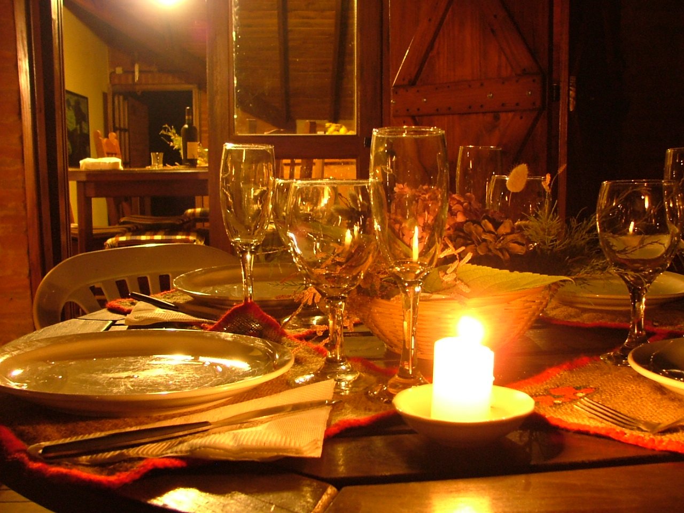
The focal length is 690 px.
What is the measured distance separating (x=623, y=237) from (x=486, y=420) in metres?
0.39

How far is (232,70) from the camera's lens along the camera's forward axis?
10.7 feet

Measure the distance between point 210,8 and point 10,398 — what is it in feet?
9.52

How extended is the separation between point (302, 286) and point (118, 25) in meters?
7.35

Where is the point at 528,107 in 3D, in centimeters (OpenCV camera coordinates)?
(82, -65, 304)

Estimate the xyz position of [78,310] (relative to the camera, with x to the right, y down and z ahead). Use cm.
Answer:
(-129, 26, 339)

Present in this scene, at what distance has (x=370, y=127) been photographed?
3361mm

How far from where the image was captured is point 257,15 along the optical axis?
3.23 meters

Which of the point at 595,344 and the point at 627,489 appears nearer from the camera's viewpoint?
the point at 627,489

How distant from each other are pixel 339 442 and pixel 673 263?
5.36 ft

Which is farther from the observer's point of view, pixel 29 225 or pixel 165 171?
pixel 165 171

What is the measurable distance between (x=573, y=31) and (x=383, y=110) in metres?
0.92

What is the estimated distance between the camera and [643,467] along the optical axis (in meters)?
0.51

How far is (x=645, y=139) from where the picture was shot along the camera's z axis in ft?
14.6

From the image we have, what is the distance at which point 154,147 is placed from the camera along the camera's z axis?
10.8 meters

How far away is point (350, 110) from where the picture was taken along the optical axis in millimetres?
3398

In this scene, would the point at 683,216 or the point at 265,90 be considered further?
the point at 265,90

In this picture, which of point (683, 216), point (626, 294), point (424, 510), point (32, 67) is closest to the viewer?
point (424, 510)

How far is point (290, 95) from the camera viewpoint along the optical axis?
139 inches

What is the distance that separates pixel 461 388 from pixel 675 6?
4.65 meters

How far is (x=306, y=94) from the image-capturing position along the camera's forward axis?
3.60m

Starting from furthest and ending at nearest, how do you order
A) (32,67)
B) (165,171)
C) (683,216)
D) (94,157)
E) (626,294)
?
(94,157) → (165,171) → (32,67) → (626,294) → (683,216)

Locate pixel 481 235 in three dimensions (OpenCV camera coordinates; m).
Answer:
(0.18, -0.03, 0.88)
